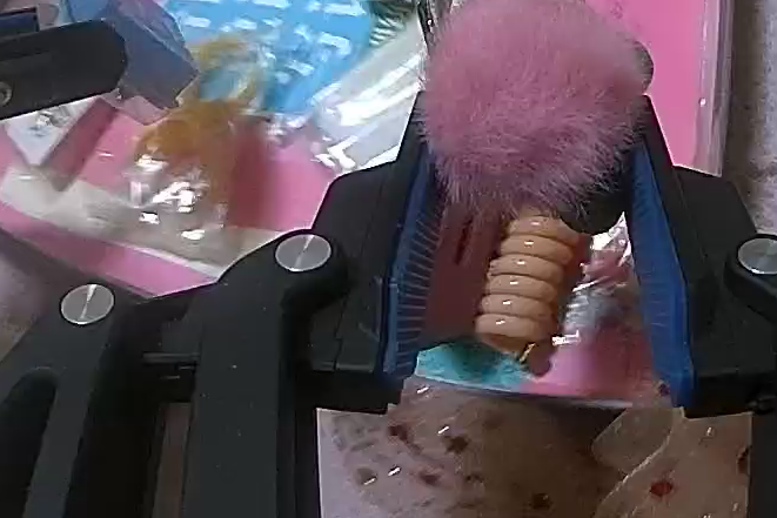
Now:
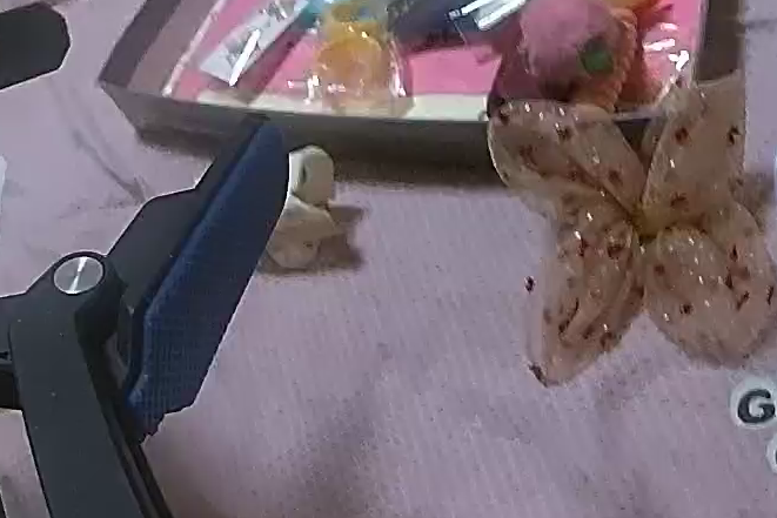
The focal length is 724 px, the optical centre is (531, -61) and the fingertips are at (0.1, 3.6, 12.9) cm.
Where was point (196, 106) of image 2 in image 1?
out of view
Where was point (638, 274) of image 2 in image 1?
out of view
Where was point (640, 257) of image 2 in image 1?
out of view
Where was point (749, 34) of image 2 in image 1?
[771, 184]
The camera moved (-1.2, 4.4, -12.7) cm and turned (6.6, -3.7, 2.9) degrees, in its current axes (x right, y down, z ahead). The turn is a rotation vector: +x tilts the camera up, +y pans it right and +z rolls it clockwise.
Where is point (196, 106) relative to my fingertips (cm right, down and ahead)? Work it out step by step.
Same point in image 1: out of view, so can't triangulate
Depth by eye ~ 29.8 cm
Right of the camera ~ -15.2 cm
Down from the camera ~ 7.6 cm
Offset = (right, down, depth) - fingertips = (-15.2, 7.6, 29.8) - (0.1, 3.6, 12.9) = (-15.3, 4.0, 16.9) cm
Between the fingers? no
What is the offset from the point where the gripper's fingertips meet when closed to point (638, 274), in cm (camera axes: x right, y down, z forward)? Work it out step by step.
Same point in image 1: out of view, so can't triangulate
Depth by eye ~ 21.6 cm
Right of the camera ~ 3.5 cm
Down from the camera ~ 10.9 cm
Offset = (right, down, depth) - fingertips = (3.5, 10.9, 21.6) - (0.1, 3.6, 12.9) = (3.4, 7.3, 8.7) cm
Between the fingers? no
